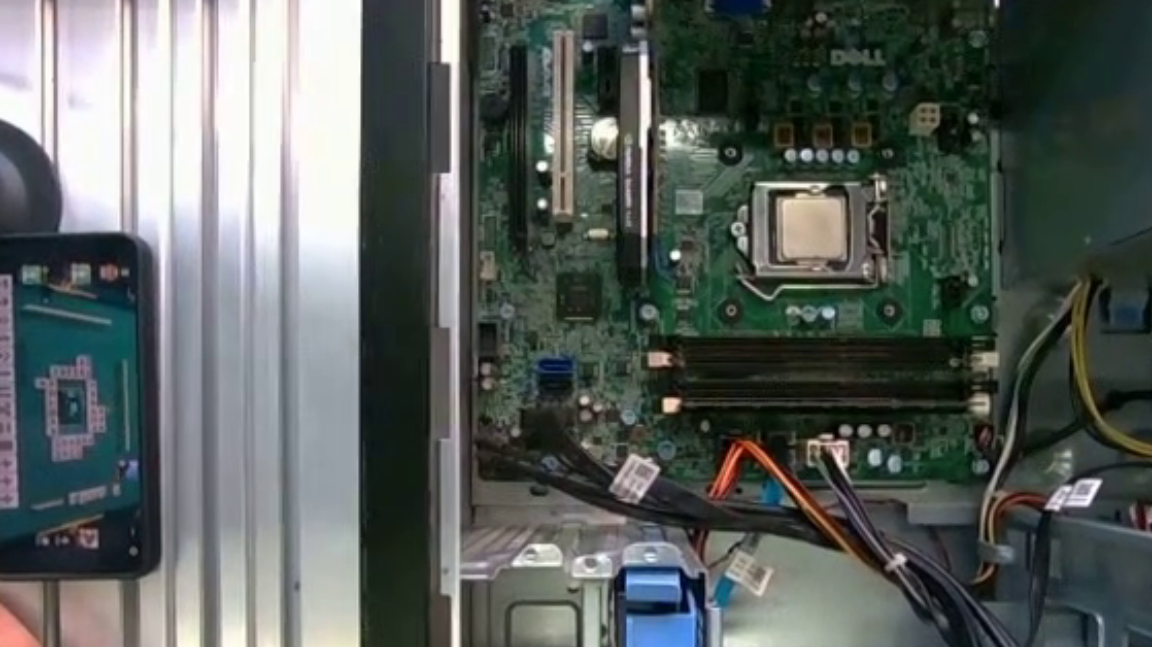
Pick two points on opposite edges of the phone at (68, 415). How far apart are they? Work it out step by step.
Real size: about 16.5 cm
Edge pixels: (64, 233), (73, 577)
Size in the image = sqrt((73 - 64)^2 + (577 - 233)^2) = 344 px
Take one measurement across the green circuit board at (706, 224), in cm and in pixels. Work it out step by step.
Real size: about 24.4 cm
Edge pixels: (477, 222), (990, 228)
Size in the image = sqrt((990 - 477)^2 + (228 - 222)^2) = 513 px
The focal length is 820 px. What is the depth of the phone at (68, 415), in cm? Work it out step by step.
Depth = focal length * real size / size in the image = 820 * 16.5 / 344 = 39.3 cm
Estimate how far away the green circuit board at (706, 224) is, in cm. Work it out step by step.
Depth = focal length * real size / size in the image = 820 * 24.4 / 513 = 39.0 cm
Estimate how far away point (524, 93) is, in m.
0.380
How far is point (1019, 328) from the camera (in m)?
0.396
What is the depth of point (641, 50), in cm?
31.9
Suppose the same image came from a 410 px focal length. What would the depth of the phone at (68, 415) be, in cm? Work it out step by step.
Depth = focal length * real size / size in the image = 410 * 16.5 / 344 = 19.7 cm
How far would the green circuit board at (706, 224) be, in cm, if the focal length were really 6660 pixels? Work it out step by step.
Depth = focal length * real size / size in the image = 6660 * 24.4 / 513 = 316.8 cm
